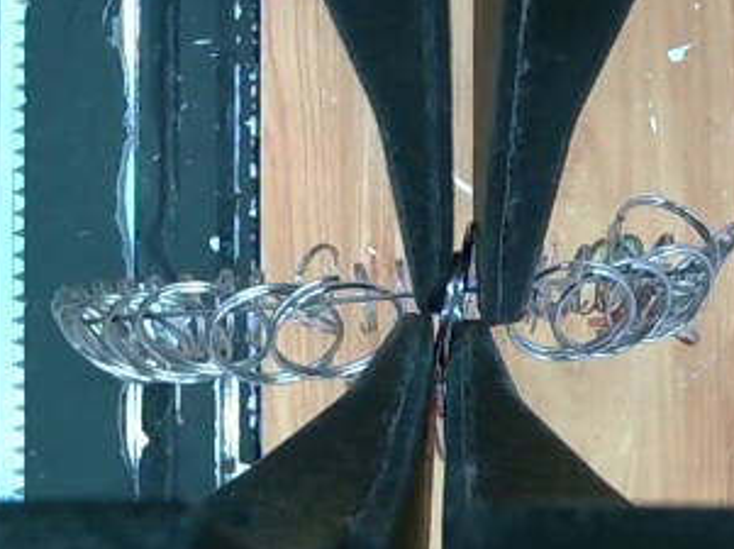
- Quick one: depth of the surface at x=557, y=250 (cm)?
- That's 50.6 cm.
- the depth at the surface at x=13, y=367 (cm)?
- 50.9 cm or so.
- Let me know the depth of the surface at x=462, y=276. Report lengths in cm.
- About 13.5 cm.
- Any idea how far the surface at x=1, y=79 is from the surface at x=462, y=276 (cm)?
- Just about 43.0 cm.
